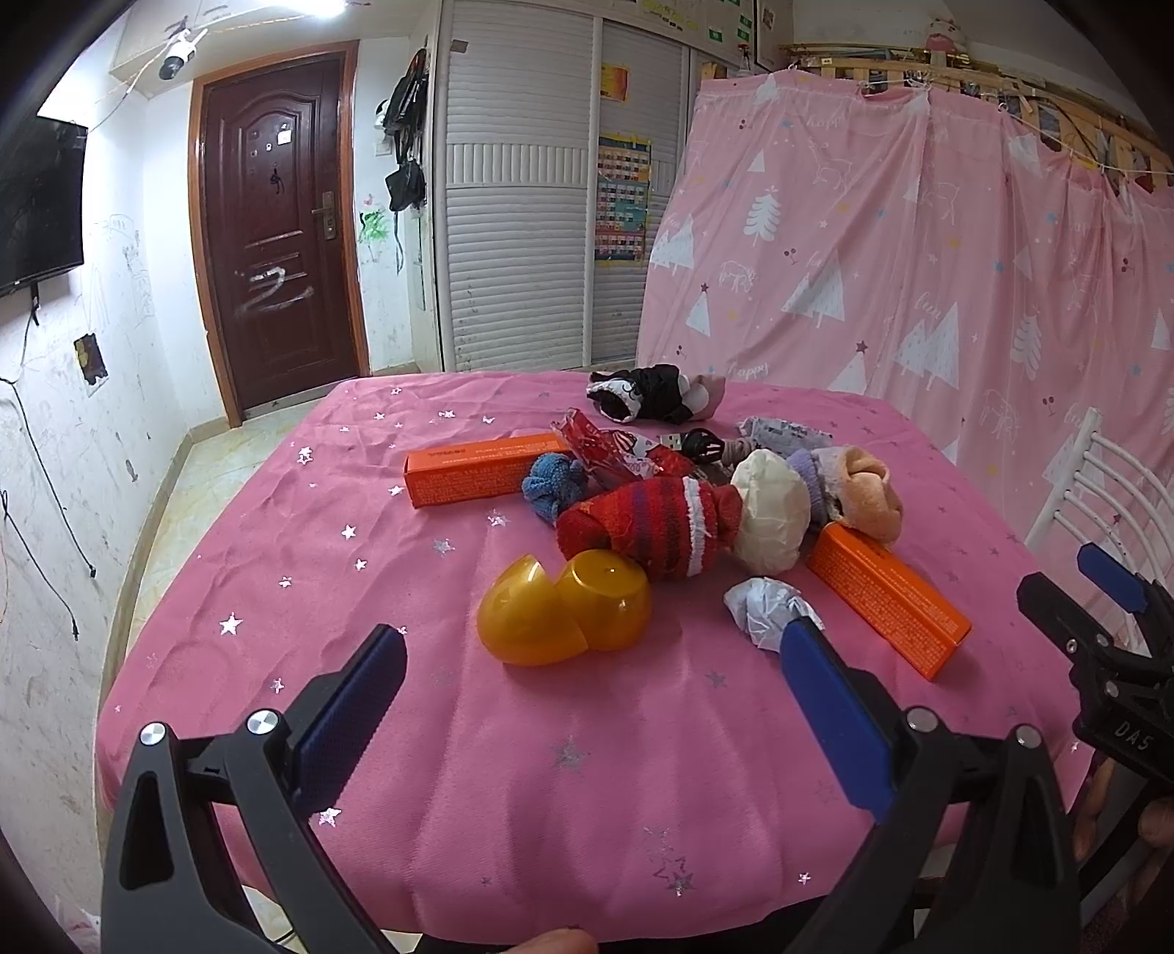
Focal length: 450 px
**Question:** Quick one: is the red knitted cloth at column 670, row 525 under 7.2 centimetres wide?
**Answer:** Yes

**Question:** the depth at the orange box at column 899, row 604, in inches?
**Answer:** 6.5

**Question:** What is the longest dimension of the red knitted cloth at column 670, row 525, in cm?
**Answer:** 7.5

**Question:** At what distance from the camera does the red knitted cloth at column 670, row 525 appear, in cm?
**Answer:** 17.3

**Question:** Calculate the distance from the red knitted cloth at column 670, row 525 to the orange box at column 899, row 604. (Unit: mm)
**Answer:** 114

